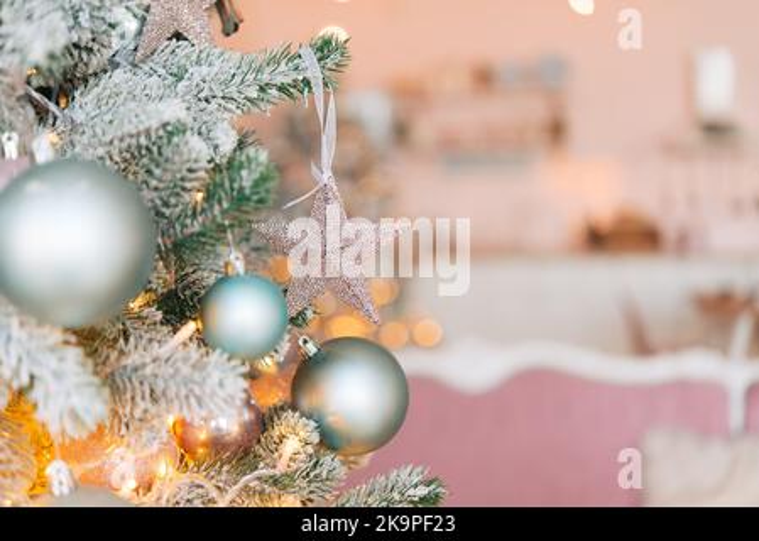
The width across the mint green bauble @ x=244, y=316 works out to 56 mm.
Width-wise, the hanging bauble @ x=352, y=393 comes in at 71 mm.
The longest visible dimension of the white ribbon loop is 103 mm.
The real-world width of the glittery gold star @ x=328, y=257 is close to 106 mm.
From the viewpoint of this photo, the white ribbon loop is 1156 mm away.
When the glittery gold star @ x=328, y=257 and the mint green bauble @ x=244, y=316 are compared by camera distance, the farther is the glittery gold star.
